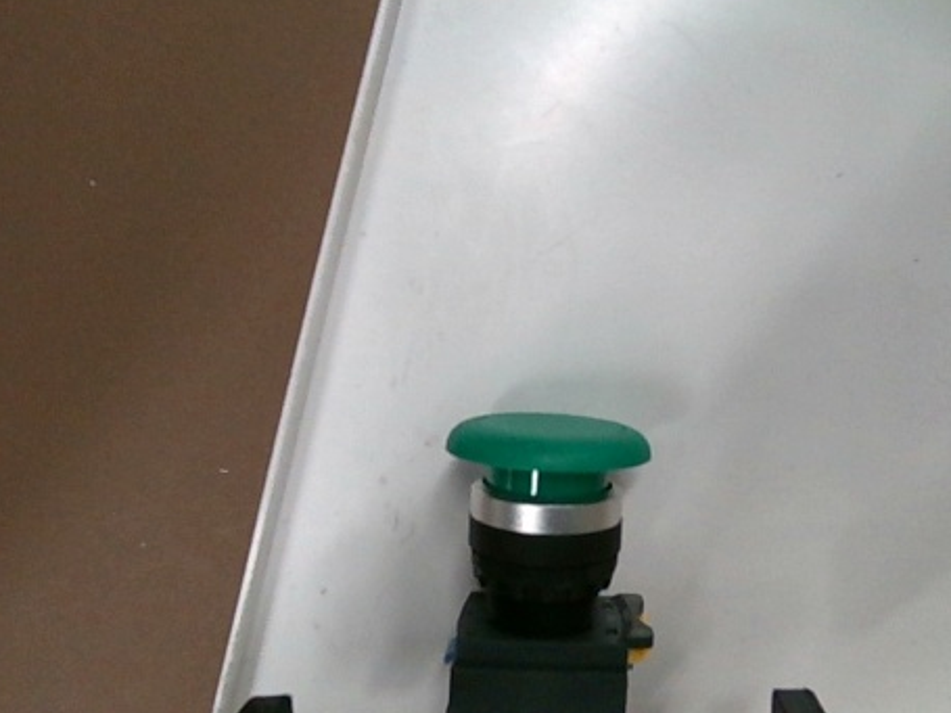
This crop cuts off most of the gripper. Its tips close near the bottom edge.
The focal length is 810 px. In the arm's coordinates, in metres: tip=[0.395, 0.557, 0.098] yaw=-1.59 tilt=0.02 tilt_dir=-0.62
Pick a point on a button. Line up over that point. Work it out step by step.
Button: at (544, 603)
Spot straight below the gripper: (534, 709)
Error right in the picture ≈ 0.003 m
Error up in the picture ≈ 0.026 m
Picture right, in the arm's axes = (cos(yaw), sin(yaw)) = (cos(-1.59), sin(-1.59)) = (-0.019, -1.000)
Picture up, in the arm's axes = (-sin(yaw), cos(yaw)) = (1.000, -0.019)
Move = error right × picture right + error up × picture up = 0.003 × (-0.019, -1.000) + 0.026 × (1.000, -0.019) = (0.026, -0.003) m
Goal = tip + move = (0.395, 0.557) + (0.026, -0.003) = (0.421, 0.554) m
Length of the move = √(0.026² + (-0.003)²) = 0.026 m
Already lined up (within 0.02 m)? 0.026 ≥ 0.02, so no
